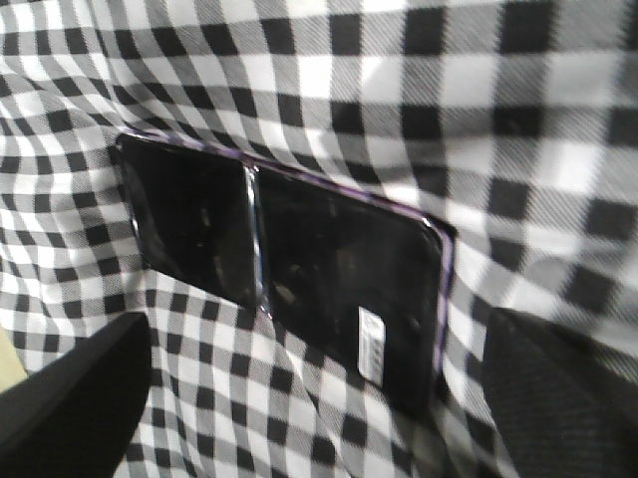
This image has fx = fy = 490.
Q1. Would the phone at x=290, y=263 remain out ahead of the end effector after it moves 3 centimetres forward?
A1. yep

